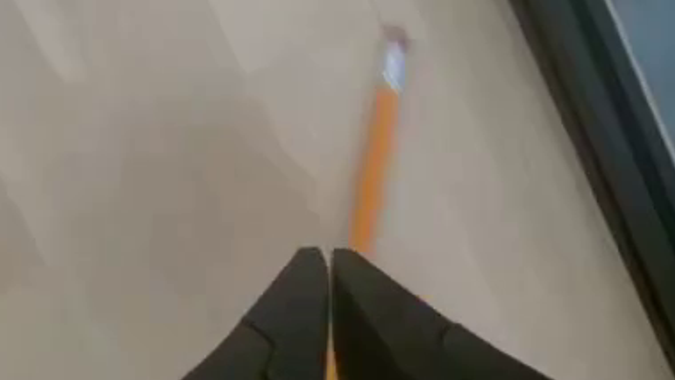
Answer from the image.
farther one between point (324, 295) and point (132, 276): Point (132, 276).
farther one between point (647, 100) and point (283, 373): Point (647, 100).
range point (324, 295) to point (647, 100): 182 mm.
measured depth of point (64, 244): 192 mm.
point (610, 54) z distance from camera: 214 mm.
